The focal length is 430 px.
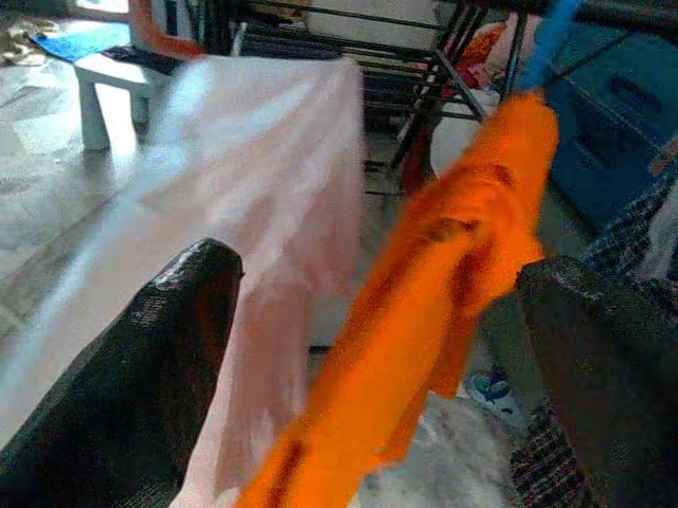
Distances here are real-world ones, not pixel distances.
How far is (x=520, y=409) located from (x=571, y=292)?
0.887 meters

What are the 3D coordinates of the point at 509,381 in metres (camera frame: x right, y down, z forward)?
(0.334, 0.268, 0.850)

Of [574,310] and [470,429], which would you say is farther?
[470,429]

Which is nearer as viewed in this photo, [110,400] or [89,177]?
[110,400]

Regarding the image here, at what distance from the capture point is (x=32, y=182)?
1200mm

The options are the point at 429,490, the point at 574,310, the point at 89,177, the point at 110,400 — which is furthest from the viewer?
the point at 89,177

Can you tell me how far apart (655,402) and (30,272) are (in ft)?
3.933

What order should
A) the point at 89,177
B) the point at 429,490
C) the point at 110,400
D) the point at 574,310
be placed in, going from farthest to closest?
the point at 89,177, the point at 429,490, the point at 574,310, the point at 110,400

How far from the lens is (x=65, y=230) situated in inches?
43.31

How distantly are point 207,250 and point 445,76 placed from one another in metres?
0.931

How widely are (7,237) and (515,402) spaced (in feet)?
4.025

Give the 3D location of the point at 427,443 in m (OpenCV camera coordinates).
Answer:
(0.174, 0.398, 0.862)

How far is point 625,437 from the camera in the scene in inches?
2.63

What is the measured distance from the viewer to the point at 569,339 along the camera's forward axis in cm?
7.9

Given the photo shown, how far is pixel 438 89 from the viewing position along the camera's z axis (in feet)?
3.173

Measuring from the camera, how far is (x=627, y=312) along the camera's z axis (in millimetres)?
69

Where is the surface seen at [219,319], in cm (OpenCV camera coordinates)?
(-2.5, 1.5, 8.7)

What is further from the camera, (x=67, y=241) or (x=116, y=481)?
(x=67, y=241)

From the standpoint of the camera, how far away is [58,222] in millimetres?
1113

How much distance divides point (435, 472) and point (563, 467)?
0.804 ft

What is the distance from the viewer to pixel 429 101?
1.018 metres

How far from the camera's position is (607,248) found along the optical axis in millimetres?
595

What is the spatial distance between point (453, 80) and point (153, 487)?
0.916 metres
